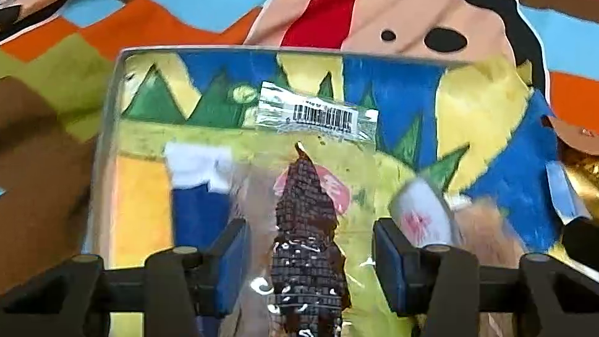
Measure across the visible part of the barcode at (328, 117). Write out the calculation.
Actual size ≈ 2.6 cm
Edge pixels: (293, 110), (352, 122)
Size in pixels = √((352 − 293)² + (122 − 110)²) = 60 px
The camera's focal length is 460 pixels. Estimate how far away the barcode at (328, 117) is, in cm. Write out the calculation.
Depth = focal length × actual size / size in pixels = 460 × 2.6 / 60 = 19.9 cm
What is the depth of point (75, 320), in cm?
6.5
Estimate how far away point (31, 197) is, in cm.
20.3
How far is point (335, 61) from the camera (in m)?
0.36
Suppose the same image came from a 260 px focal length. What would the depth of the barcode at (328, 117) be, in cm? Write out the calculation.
Depth = focal length × actual size / size in pixels = 260 × 2.6 / 60 = 11.3 cm
